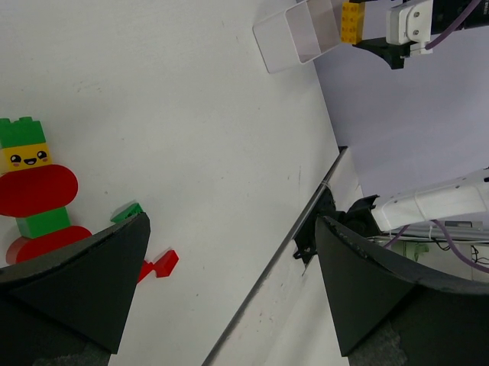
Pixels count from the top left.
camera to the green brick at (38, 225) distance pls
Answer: The green brick at (38, 225) sits about 9.8 inches away.
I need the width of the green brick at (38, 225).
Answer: Looks like 0.7 inches.
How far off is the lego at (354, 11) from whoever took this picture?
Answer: 18.8 inches from the camera.
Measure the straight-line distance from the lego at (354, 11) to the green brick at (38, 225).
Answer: About 20.6 inches.
